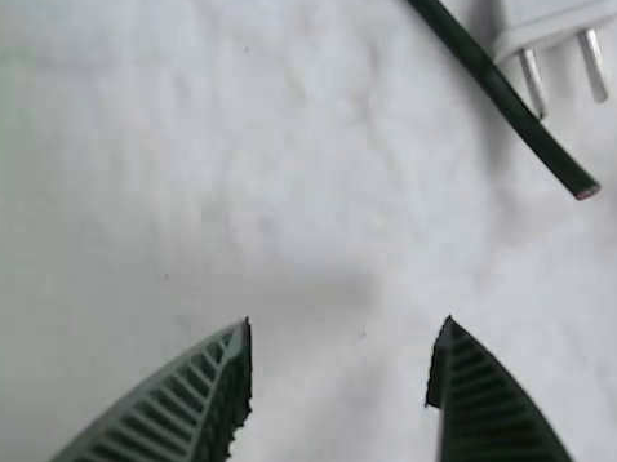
The spot at pixel (x=594, y=243) is how far from the camera?
A. 13.4 centimeters B. 23.5 centimeters
Answer: A.
Depth of the spot at pixel (x=607, y=267) from the viewer?
A. 13.4 centimeters B. 24.6 centimeters C. 83.0 centimeters D. 45.2 centimeters
Answer: A.
I'm trying to figure out if the spot at pixel (x=303, y=391) or the white two-prong plug @ (x=549, y=0) is closer to the camera. Which?
A. the white two-prong plug @ (x=549, y=0) B. the spot at pixel (x=303, y=391)
Answer: A.
In this picture, how far from the camera is the spot at pixel (x=471, y=297)?
A. 25.8 centimeters B. 13.9 centimeters C. 7.5 centimeters D. 4.0 centimeters
Answer: B.
How far off is the spot at pixel (x=403, y=10) from whoever took this picture?
A. 38.8 centimeters B. 13.3 centimeters C. 22.7 centimeters
Answer: B.
I'd like the distance from the camera to the spot at pixel (x=362, y=213).
A. 14.0 centimeters B. 5.8 centimeters C. 3.7 centimeters D. 9.0 centimeters
Answer: A.
is the camera less than 30 centimeters away from the spot at pixel (x=9, y=80)
A. Yes B. No
Answer: A.
distance from the white two-prong plug @ (x=549, y=0) to the spot at pixel (x=362, y=213)?
A. 5.9 centimeters B. 23.6 centimeters C. 2.9 centimeters D. 11.8 centimeters
Answer: A.
